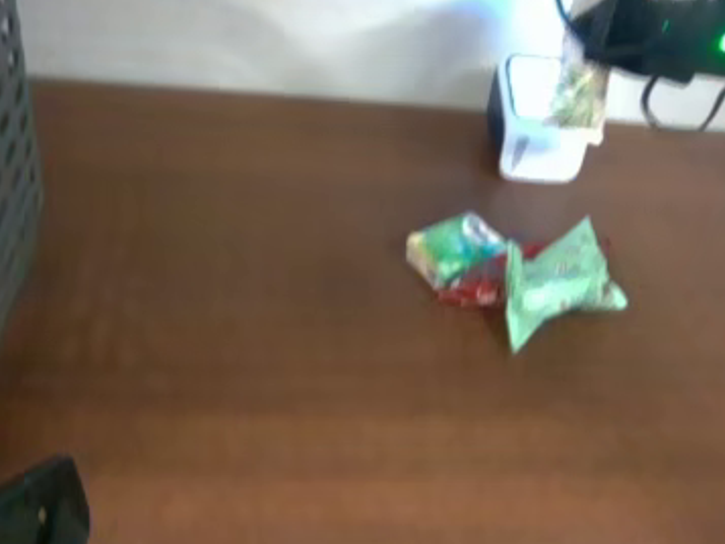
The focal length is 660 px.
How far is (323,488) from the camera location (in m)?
0.430

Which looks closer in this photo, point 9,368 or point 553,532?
point 553,532

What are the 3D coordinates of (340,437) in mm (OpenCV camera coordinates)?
(-14, 113, 458)

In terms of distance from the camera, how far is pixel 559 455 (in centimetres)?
46.1

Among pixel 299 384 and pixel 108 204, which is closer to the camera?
pixel 299 384

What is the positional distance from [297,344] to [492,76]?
42.4cm

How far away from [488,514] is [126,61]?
601 mm

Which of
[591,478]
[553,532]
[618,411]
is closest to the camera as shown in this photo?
[553,532]

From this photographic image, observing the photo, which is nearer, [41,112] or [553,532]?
[553,532]

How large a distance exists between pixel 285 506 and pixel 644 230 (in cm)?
45.1

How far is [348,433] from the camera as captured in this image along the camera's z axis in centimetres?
46.1

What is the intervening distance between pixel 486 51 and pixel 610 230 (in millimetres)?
251

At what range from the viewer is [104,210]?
1.964ft

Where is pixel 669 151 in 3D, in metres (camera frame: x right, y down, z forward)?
(0.372, -0.146, 0.767)

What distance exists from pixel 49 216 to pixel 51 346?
146 mm

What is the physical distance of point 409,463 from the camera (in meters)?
0.448

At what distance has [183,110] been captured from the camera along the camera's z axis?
720 millimetres

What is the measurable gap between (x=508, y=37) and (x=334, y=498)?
0.536 m

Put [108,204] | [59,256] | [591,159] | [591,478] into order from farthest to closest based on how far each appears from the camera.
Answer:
1. [591,159]
2. [108,204]
3. [59,256]
4. [591,478]

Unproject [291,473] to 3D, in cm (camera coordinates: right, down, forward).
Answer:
(-4.5, 13.1, 43.6)

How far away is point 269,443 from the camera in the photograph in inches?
17.70

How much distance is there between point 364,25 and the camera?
711mm

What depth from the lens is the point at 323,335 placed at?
0.519m
